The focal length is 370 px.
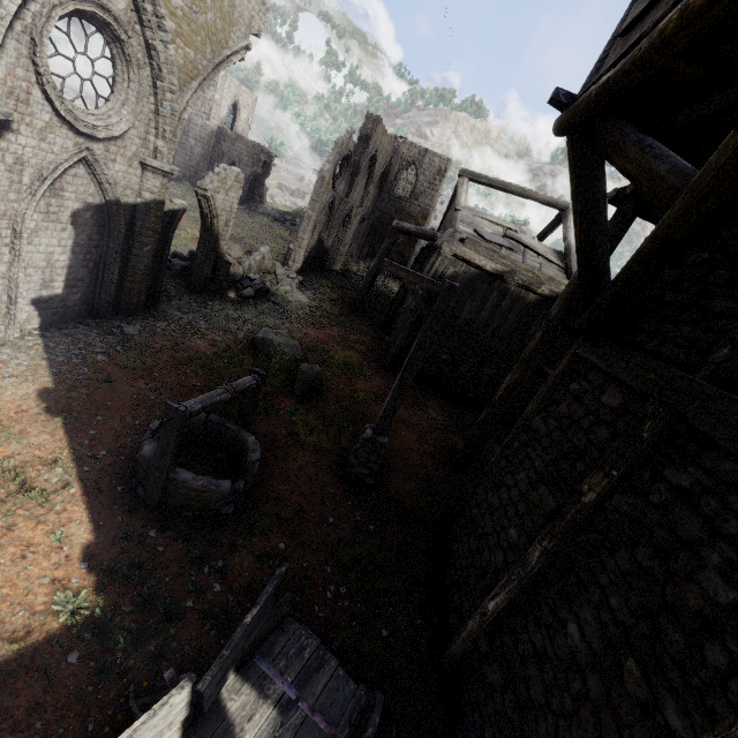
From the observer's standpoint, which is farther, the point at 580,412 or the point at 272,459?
the point at 272,459

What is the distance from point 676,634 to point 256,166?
4239 cm

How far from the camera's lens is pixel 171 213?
35.1 feet

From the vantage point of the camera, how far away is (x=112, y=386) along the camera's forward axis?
7898 mm

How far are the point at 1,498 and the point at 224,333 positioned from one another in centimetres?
715

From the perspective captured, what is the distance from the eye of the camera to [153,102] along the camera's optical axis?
8633mm

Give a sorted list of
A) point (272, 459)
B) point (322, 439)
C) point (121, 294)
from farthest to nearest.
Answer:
point (121, 294), point (322, 439), point (272, 459)

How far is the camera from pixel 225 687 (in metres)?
3.84

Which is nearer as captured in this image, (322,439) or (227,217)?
(322,439)

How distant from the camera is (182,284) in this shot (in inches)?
545

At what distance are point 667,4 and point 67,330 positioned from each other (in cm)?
1177

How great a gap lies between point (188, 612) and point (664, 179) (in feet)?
25.1

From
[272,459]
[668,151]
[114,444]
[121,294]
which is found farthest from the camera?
[121,294]

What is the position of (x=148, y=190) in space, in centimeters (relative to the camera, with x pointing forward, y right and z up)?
(943, -564, 455)

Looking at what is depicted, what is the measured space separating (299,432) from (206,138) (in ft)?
129

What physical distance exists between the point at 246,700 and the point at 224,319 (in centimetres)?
1075

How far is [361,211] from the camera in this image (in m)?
26.7

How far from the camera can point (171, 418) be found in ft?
17.2

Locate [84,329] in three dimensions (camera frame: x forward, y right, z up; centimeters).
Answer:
(926, -713, 100)

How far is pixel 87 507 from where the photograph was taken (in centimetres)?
555

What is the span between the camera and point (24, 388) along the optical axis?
697 cm

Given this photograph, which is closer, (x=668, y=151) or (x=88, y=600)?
(x=668, y=151)

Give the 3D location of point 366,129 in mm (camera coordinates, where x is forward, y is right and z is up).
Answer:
(22141, -173, 14357)
